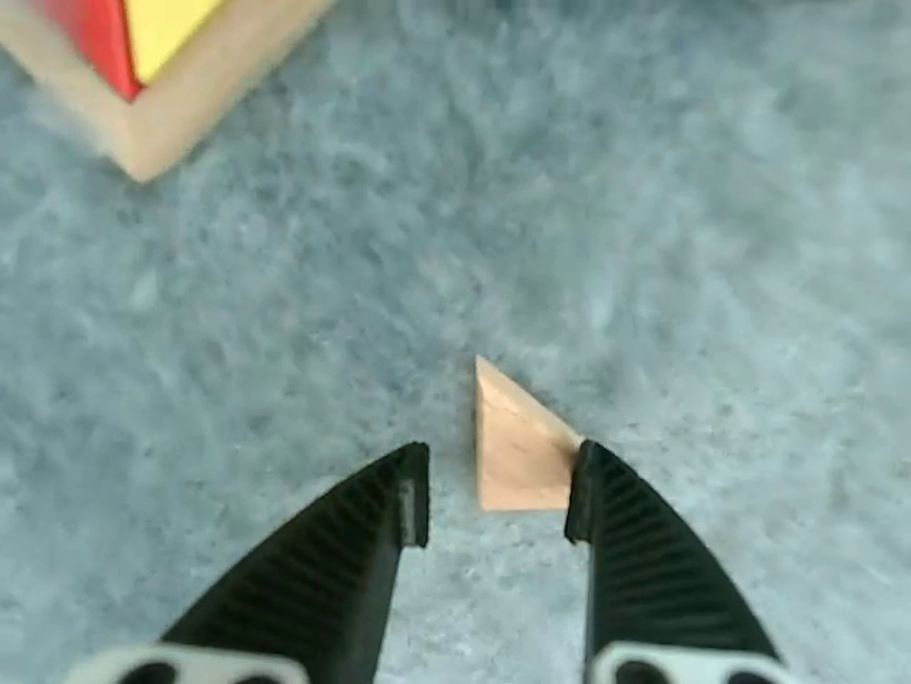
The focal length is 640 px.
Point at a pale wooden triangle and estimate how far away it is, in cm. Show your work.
Location: (515, 449)
Edge pixels: (476, 433), (577, 433)
Apparent span = 577 − 476 = 101 px
True span ≈ 2.2 cm
Depth = focal length × true span / apparent span = 640 × 2.2 / 101 = 13.9 cm
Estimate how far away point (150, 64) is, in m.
0.105
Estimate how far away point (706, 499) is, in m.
0.147
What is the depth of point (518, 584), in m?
0.163
